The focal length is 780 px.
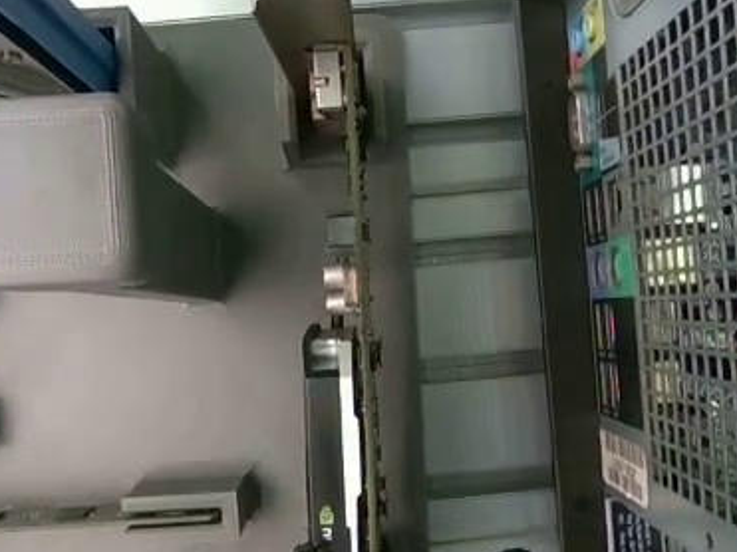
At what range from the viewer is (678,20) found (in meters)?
0.173

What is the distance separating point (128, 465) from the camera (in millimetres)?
255

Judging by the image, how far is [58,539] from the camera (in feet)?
0.832

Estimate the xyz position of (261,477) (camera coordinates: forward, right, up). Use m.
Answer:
(0.255, -0.036, -0.067)

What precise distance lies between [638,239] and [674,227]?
0.072 feet

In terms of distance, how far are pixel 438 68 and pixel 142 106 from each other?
3.90 inches

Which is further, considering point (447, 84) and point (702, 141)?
point (447, 84)

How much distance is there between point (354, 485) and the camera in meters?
0.182

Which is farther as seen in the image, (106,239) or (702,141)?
(702,141)

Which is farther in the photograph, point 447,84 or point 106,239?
point 447,84

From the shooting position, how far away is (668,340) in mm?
191

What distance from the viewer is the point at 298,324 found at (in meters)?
0.258

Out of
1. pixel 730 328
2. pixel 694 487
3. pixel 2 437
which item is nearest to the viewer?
pixel 730 328

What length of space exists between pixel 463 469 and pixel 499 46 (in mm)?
143

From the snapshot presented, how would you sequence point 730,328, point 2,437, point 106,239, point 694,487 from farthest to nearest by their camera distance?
point 2,437 → point 694,487 → point 730,328 → point 106,239

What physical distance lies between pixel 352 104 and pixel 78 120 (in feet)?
0.249

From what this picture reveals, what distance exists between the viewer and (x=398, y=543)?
0.251 metres

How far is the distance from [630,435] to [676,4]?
115mm

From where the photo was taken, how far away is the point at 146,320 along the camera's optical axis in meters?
0.257

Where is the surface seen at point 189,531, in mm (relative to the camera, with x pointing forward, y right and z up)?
(233, -55, -78)

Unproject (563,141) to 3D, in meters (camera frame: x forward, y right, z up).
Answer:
(0.248, 0.061, 0.041)

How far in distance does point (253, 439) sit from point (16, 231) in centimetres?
15.0

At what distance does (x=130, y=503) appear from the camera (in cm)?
23.3
